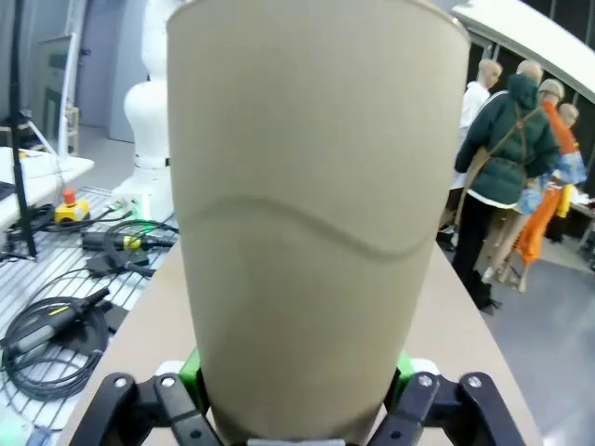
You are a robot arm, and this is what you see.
Question: How far from the camera would you say the spot at (544, 245) is?
a: 1042 millimetres b: 1977 millimetres c: 3753 millimetres d: 7122 millimetres
Answer: c

Question: How far from the spot at (533, 347) is the spot at (544, 245)?
a: 5956 millimetres b: 2638 millimetres c: 3964 millimetres
Answer: b

Question: Could you estimate how far the spot at (112, 244) is from the camera?
a: 1039 millimetres b: 1548 millimetres c: 698 millimetres d: 2305 millimetres
Answer: c

Question: Is the spot at (26, 377) farther from the camera than the spot at (305, 352)?
a: Yes b: No
Answer: a

Question: When you look at this photo, can you tell me which of the two, the spot at (165, 241) or the spot at (533, 347), is positioned farther away from the camera that took it?
a: the spot at (165, 241) b: the spot at (533, 347)
Answer: b

Question: How far does the spot at (297, 317) lie from the point of view of this shot?
a: 69 millimetres b: 33 millimetres c: 146 millimetres d: 308 millimetres
Answer: a

